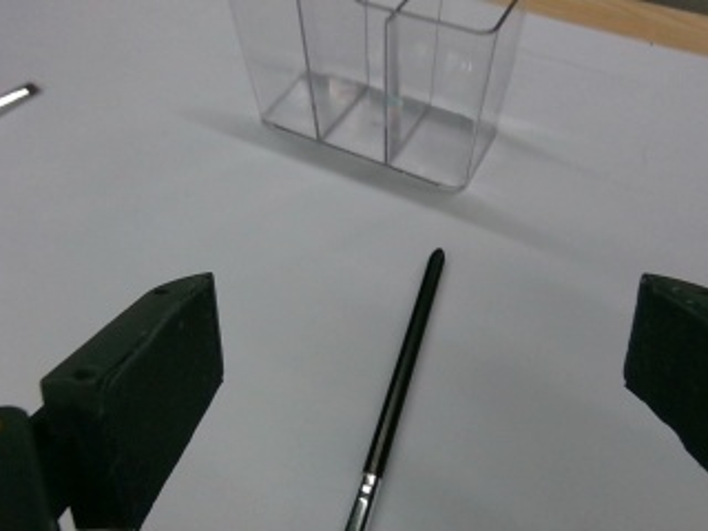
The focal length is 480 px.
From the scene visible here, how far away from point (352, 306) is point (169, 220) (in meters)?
0.105

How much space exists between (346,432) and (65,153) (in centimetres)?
22.2

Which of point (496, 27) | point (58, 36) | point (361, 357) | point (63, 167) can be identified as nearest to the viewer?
point (496, 27)

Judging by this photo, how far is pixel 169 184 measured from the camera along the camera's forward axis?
256mm

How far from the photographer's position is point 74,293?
22.0 centimetres

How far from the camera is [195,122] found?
28.3 cm

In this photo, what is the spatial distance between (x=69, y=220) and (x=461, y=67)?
0.657 feet

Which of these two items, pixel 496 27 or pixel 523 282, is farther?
pixel 523 282

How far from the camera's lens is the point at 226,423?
0.183 meters

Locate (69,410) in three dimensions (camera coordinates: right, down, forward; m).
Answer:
(-0.035, 0.018, 0.061)

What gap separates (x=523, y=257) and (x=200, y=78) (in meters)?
0.228

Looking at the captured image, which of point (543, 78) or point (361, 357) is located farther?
point (543, 78)

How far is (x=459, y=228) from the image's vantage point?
22.9 centimetres

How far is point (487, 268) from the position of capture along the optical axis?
8.46 inches

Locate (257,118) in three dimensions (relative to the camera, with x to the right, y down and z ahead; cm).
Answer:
(-5.6, -8.6, 28.3)

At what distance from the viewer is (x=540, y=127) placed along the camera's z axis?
26.6 cm

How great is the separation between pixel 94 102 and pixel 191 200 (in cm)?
11.1

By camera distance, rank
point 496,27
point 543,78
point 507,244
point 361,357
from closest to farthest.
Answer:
point 496,27 < point 361,357 < point 507,244 < point 543,78

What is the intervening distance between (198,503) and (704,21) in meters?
0.460

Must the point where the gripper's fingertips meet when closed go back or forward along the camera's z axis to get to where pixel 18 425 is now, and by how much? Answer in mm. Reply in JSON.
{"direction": "back", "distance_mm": 52}

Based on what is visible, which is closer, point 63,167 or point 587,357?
point 587,357

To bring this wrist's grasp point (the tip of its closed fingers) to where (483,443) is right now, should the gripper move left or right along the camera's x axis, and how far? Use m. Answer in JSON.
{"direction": "right", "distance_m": 0.032}

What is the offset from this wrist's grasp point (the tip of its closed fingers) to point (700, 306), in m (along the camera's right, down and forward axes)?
(0.042, -0.002, -0.036)

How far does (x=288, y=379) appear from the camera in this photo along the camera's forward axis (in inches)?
7.53

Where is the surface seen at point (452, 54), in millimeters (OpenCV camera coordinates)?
(38, -81, 183)

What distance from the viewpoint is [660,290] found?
84 millimetres

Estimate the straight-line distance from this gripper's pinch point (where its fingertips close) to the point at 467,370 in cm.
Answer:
8.9
